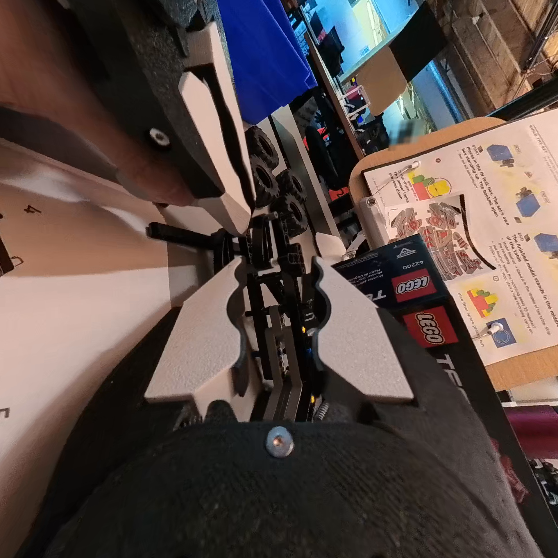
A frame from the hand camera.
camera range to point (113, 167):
5.8 inches
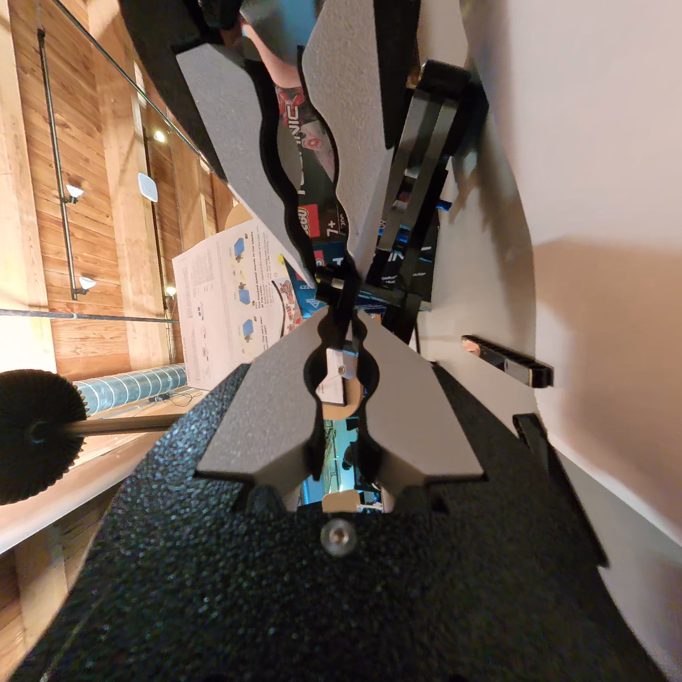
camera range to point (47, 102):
101.4 inches
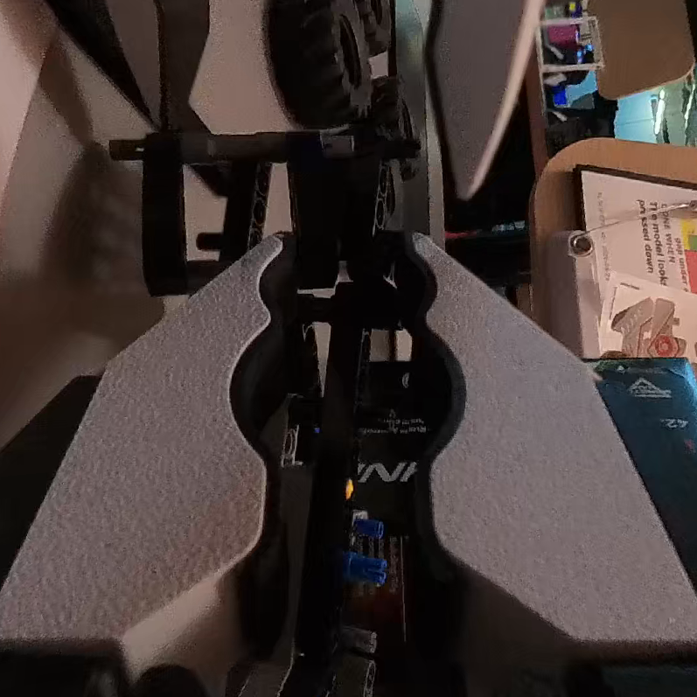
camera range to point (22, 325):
5.3 inches
